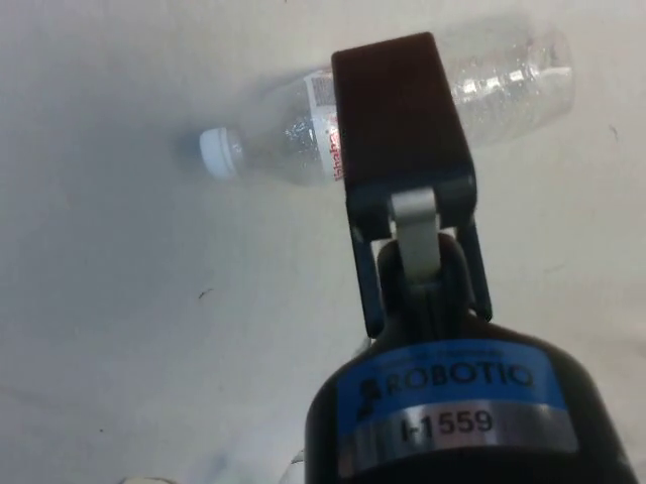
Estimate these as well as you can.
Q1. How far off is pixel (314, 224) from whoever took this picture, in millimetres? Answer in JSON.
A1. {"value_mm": 479}

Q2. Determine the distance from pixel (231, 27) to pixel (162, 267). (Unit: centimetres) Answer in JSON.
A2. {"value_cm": 20.2}

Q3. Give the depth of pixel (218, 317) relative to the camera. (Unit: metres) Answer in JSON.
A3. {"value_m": 0.533}

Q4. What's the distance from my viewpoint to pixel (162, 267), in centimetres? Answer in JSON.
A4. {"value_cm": 49.1}

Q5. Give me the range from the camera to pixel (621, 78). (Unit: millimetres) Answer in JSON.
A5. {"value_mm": 426}

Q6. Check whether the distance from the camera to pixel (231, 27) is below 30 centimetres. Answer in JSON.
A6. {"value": false}

